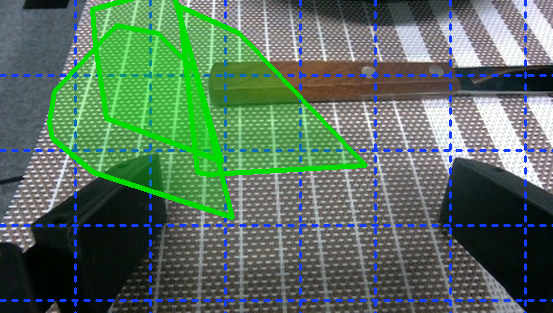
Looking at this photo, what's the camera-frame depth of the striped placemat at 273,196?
99 millimeters.
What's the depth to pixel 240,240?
92 millimeters.
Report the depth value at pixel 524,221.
61 millimeters.
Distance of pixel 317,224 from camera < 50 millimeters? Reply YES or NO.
NO.
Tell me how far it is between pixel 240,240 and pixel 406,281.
54 millimeters.
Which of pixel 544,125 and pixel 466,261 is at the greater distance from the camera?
Pixel 544,125.
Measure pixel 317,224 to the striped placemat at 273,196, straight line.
18 millimeters.
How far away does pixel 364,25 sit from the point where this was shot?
139 millimeters.
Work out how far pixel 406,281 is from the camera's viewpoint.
88 millimeters.
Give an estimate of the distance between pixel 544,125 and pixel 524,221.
81 millimeters.
